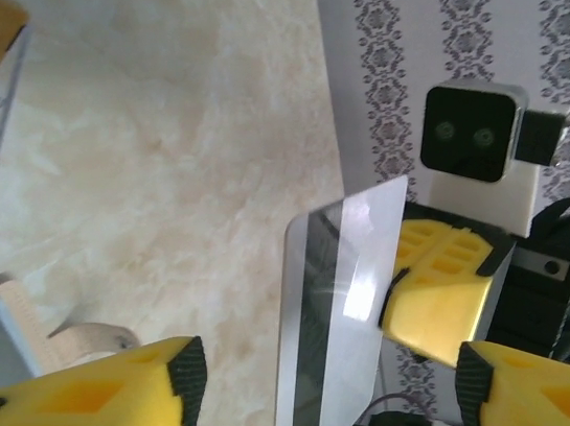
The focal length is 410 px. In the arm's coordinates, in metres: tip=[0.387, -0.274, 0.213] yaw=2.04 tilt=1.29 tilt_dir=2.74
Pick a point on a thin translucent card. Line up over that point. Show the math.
Thin translucent card: at (337, 310)
Going straight down, the gripper lands at: (297, 356)
Error right in the image ≈ 0.011 m
Error up in the image ≈ 0.010 m
Image right, in the arm's axes = (cos(yaw), sin(yaw)) = (cos(2.04), sin(2.04)) = (-0.452, 0.892)
Image up, in the arm's axes = (-sin(yaw), cos(yaw)) = (-0.892, -0.452)
Move = error right · image right + error up · image up = 0.011 · (-0.452, 0.892) + 0.010 · (-0.892, -0.452) = (-0.014, 0.005) m
Target = tip + move = (0.387, -0.274) + (-0.014, 0.005) = (0.373, -0.269) m
Distance to move = √((-0.014)² + 0.005²) = 0.015 m
Lined up to begin with (within 0.02 m)? 0.015 < 0.02, so yes
